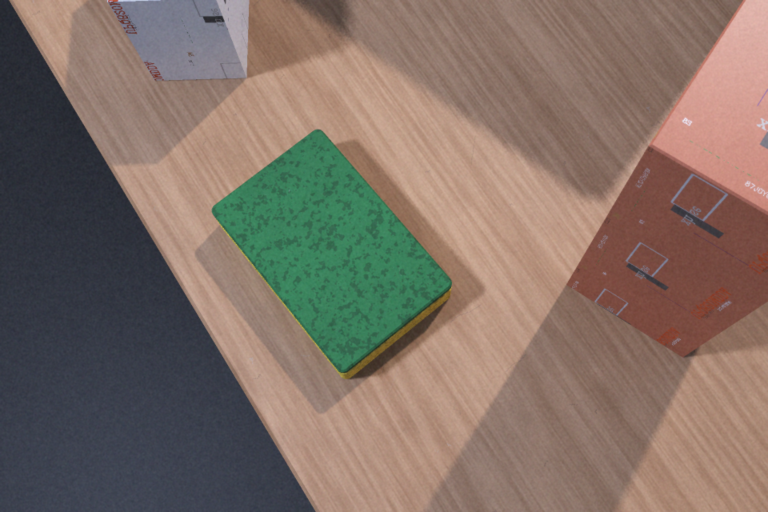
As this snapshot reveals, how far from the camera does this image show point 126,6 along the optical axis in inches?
18.39

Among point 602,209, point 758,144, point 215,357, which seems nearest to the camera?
point 758,144

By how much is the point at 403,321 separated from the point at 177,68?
19.7cm

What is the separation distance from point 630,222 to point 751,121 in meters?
0.074

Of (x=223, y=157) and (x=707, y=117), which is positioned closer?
(x=707, y=117)

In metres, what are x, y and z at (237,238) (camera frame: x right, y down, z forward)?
(-0.076, -0.009, 0.488)

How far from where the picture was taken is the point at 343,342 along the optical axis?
18.53 inches

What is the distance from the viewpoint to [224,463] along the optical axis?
52.28 inches

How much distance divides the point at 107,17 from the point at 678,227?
1.199 ft

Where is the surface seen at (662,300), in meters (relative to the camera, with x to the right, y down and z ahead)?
(0.129, 0.021, 0.434)

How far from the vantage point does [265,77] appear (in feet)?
1.780

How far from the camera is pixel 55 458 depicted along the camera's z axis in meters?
1.339

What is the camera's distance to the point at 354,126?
53.2 cm

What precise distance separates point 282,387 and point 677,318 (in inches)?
7.94

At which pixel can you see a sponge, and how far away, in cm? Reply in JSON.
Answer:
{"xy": [333, 253], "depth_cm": 48.4}

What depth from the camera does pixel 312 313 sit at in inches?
18.71

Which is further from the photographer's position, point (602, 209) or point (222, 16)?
point (602, 209)

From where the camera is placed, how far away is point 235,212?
0.492m
